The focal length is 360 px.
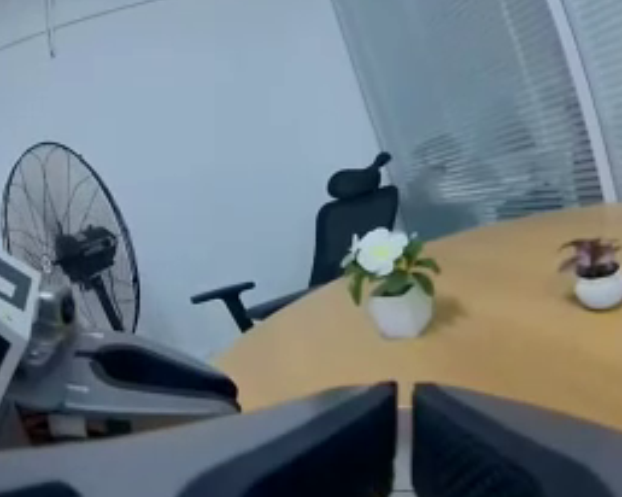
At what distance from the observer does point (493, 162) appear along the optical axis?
0.995 m

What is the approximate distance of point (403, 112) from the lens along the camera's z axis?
1.355 m

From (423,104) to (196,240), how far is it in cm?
116.0

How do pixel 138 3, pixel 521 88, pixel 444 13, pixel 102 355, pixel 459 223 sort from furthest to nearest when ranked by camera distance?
pixel 138 3
pixel 459 223
pixel 444 13
pixel 521 88
pixel 102 355

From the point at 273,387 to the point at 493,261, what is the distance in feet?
1.400

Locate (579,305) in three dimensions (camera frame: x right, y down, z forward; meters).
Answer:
(0.314, 0.078, 0.355)

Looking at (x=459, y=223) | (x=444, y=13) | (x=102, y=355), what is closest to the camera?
(x=102, y=355)

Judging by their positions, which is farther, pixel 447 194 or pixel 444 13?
pixel 447 194

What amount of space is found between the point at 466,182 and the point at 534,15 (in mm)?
616

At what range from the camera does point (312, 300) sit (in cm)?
83.3

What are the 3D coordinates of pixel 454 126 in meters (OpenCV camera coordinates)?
(0.470, -0.410, 1.099)

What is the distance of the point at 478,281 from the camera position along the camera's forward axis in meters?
0.559

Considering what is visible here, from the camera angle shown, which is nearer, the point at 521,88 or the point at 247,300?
the point at 521,88

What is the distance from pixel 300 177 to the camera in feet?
5.689

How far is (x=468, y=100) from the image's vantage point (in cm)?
98.0

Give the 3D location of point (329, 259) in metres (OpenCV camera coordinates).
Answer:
(0.073, 0.046, 1.523)

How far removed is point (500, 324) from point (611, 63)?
61.0 centimetres

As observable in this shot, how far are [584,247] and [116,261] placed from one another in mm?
1404

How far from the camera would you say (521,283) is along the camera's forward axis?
47.7 cm

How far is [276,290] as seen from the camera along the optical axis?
177.5 cm

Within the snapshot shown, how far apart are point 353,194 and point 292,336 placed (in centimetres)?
89.3

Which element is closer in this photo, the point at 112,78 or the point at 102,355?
the point at 102,355

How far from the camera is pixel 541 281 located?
0.455 metres
